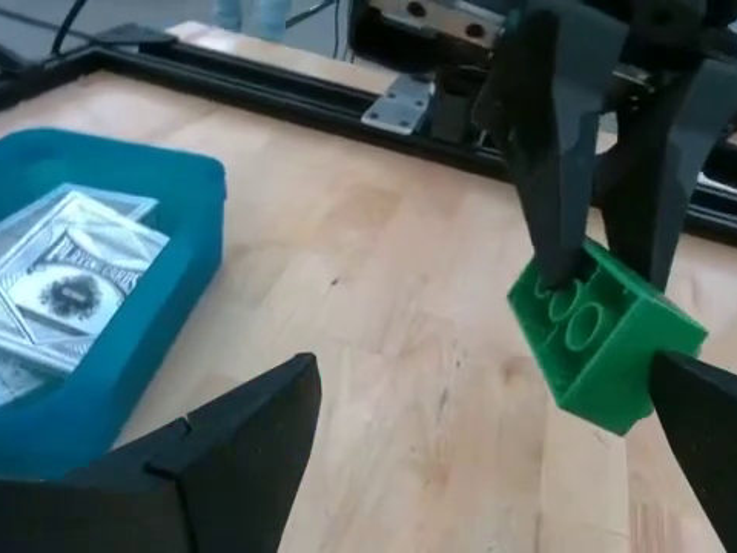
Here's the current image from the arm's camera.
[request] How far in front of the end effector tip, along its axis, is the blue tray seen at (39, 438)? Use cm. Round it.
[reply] Still 6 cm.
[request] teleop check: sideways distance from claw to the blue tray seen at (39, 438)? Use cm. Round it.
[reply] 16 cm left, roughly.
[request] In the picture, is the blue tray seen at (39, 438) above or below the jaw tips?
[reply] The blue tray seen at (39, 438) appears below the jaw tips in the picture.
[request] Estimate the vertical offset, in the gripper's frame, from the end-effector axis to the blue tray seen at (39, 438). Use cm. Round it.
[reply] Offset is 6 cm down.
